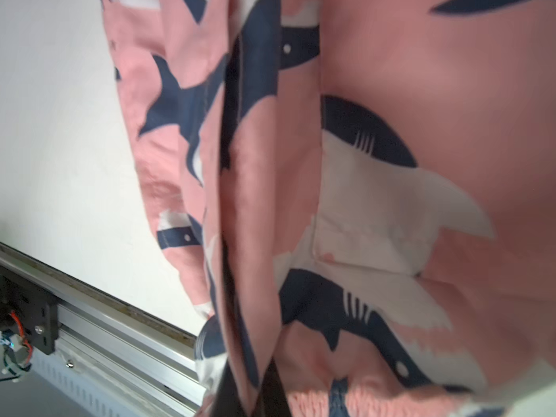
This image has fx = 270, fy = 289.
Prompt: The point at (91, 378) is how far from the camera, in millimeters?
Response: Maybe 271 mm.

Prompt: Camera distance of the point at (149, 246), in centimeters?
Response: I'd estimate 21.8 cm.

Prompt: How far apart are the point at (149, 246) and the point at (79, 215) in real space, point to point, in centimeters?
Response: 9.1 cm or so.

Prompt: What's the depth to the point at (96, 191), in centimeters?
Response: About 22.8 cm from the camera.

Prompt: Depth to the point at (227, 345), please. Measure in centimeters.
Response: The point at (227, 345) sits about 7.5 cm away.

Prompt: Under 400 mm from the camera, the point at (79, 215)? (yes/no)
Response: Yes

